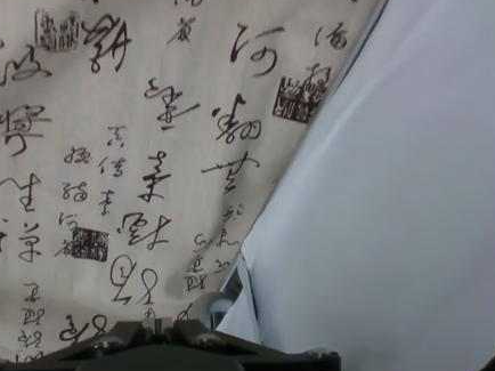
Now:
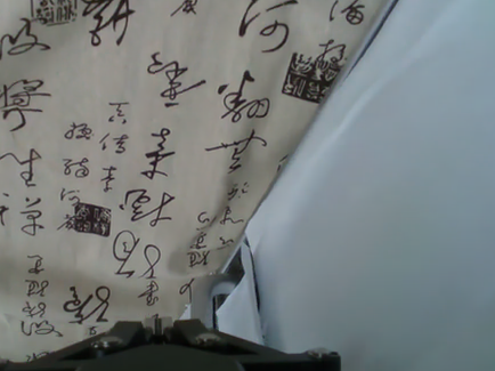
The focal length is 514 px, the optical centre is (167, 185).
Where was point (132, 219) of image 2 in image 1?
[130, 243]
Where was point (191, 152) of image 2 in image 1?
[186, 174]
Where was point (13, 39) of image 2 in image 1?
[17, 65]
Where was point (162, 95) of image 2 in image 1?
[159, 119]
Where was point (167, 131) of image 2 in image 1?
[163, 154]
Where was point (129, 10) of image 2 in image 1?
[127, 39]
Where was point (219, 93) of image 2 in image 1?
[213, 115]
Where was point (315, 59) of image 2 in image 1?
[303, 82]
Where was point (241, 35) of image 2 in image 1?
[232, 61]
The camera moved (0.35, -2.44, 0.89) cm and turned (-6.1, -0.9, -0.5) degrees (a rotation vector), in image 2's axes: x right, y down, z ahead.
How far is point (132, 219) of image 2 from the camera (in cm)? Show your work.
Match in image 1: (130, 243)
Lens distortion: small
Corrected for the turn = (130, 243) rotated by (6.1, 0.9, 0.5) degrees = (138, 188)
Parallax in y = 188 − 219 = -31 px
Pixels from centre = 188 − 185 = 3 px
Depth = (focal length × move down − pixels from centre × move ahead) / parallax = (514 × (-2.44) − 3 × 0.89) / (-31) = (-1254.16 − 2.67) / (-31) = -1256.83 / (-31) = 40.5 cm
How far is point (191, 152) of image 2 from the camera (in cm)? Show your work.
Match in image 1: (186, 174)
Lens distortion: small
Corrected for the turn = (186, 174) rotated by (6.1, 0.9, 0.5) degrees = (195, 119)
Parallax in y = 119 − 152 = -33 px
Pixels from centre = 119 − 185 = -66 px
Depth = (focal length × move down − pixels from centre × move ahead) / parallax = (514 × (-2.44) − (-66) × 0.89) / (-33) = (-1254.16 − (-58.74)) / (-33) = -1195.42 / (-33) = 36.2 cm
